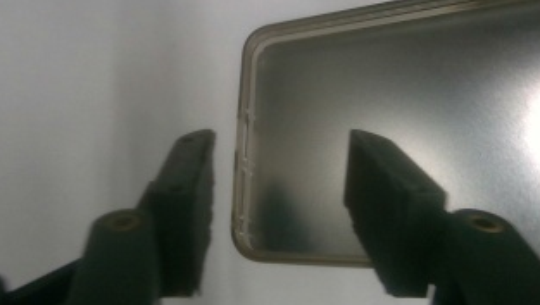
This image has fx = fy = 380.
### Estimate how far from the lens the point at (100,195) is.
15.2cm.

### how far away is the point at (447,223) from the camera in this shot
Depth: 7.0cm.

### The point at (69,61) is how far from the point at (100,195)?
Around 6.0cm, point to point.

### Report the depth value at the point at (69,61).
15.5cm, roughly.

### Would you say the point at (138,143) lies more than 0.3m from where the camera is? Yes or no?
no

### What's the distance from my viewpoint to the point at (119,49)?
Maybe 17.1cm.

